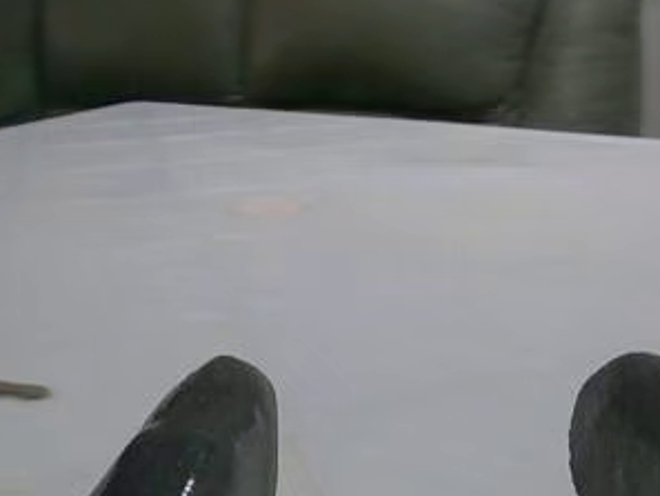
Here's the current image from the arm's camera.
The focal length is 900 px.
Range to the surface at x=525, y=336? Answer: about 35.3cm
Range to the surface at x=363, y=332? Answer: about 35.3cm
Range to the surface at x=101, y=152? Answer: about 77.5cm
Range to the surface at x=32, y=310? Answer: about 38.5cm
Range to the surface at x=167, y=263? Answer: about 44.9cm
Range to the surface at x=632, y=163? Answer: about 73.9cm
